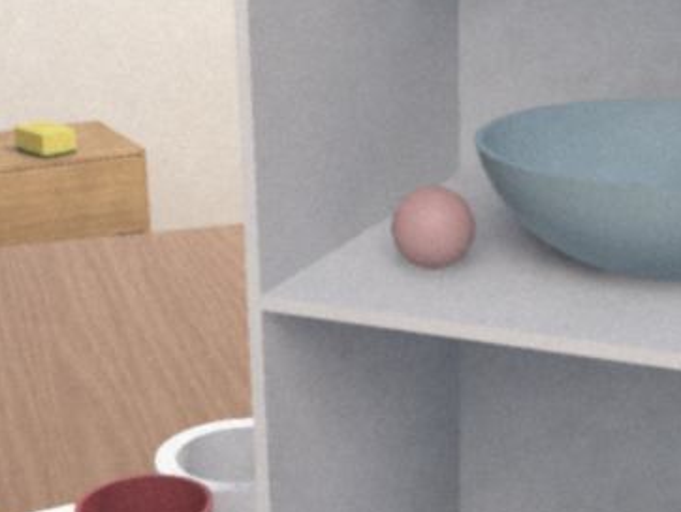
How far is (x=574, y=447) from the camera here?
2.384 feet

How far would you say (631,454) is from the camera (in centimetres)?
71.4

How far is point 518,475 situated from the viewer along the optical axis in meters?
0.746

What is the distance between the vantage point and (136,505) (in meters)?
0.763

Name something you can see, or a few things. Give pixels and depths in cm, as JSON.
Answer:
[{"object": "bowl", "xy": [676, 155], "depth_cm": 63.2}, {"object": "ball", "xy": [433, 226], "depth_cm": 54.9}]

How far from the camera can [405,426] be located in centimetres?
68.6
